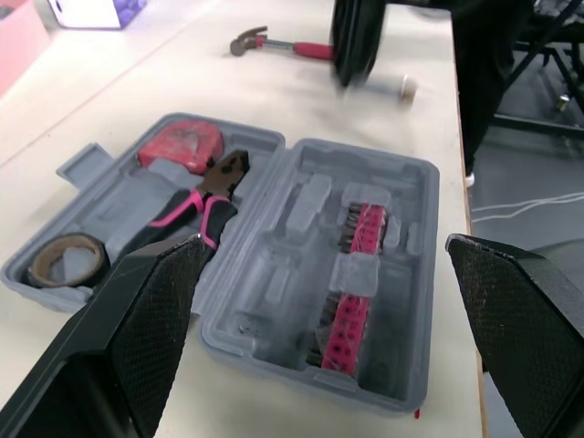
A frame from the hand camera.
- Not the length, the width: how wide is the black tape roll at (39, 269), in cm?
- 4.7 centimetres.
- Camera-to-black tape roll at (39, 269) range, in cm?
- 22.3 centimetres.
